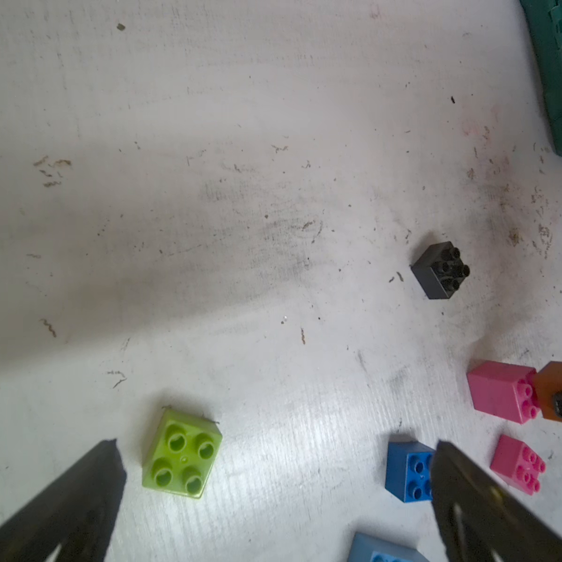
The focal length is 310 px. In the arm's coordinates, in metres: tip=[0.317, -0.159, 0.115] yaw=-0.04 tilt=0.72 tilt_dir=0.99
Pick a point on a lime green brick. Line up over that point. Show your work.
Lime green brick: pixel (182, 452)
Spot straight below the gripper: (206, 392)
Error right in the picture ≈ -0.015 m
Error up in the picture ≈ -0.024 m
Picture right, in the arm's axes = (cos(yaw), sin(yaw)) = (cos(-0.04), sin(-0.04)) = (0.999, -0.040)
Picture up, in the arm's axes = (-sin(yaw), cos(yaw)) = (0.040, 0.999)
Move = error right × picture right + error up × picture up = -0.015 × (0.999, -0.040) + (-0.024) × (0.040, 0.999) = (-0.016, -0.023) m
New position = tip + move = (0.317, -0.159) + (-0.016, -0.023) = (0.301, -0.182) m
Distance to move = √((-0.016)² + (-0.023)²) = 0.028 m
Lined up before the move (within 0.02 m)? 0.028 ≥ 0.02, so no
